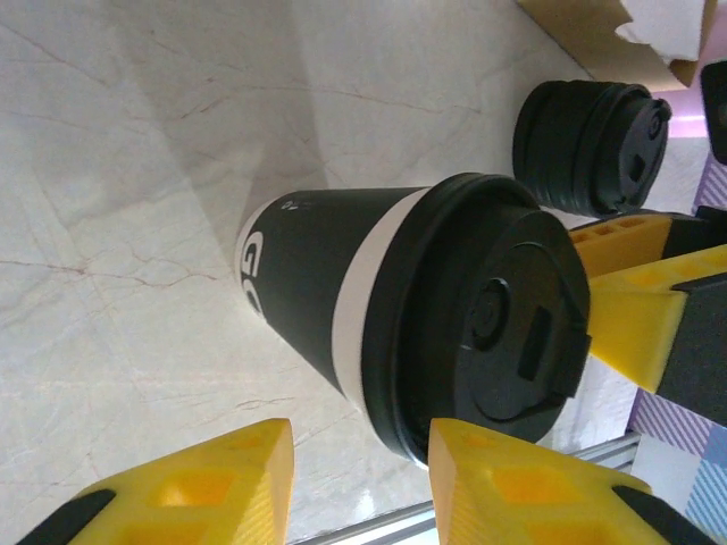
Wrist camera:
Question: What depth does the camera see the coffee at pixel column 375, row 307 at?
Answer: approx. 10.9 cm

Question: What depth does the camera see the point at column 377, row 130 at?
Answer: approx. 23.4 cm

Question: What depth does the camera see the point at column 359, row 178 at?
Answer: approx. 23.4 cm

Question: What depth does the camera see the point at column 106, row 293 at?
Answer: approx. 17.0 cm

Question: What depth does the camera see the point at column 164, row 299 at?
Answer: approx. 18.4 cm

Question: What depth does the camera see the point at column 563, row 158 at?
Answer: approx. 28.4 cm

